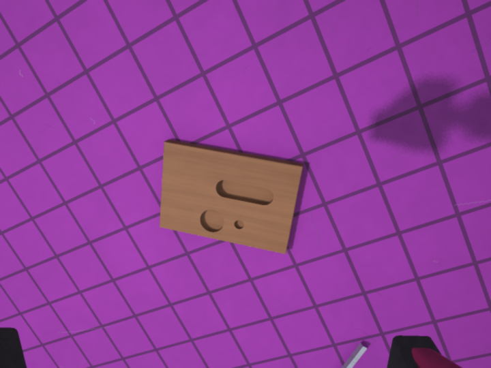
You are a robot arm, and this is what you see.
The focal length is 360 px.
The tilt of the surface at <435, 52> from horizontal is 0°.
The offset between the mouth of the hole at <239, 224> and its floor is 4 millimeters.
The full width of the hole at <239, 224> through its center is 8 millimeters.
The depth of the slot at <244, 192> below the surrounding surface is 7 millimeters.
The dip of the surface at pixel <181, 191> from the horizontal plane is 0°.
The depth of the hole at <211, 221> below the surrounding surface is 5 millimeters.
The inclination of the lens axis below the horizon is 68°.
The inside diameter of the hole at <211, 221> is 20 millimeters.
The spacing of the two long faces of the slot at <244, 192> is 15 millimeters.
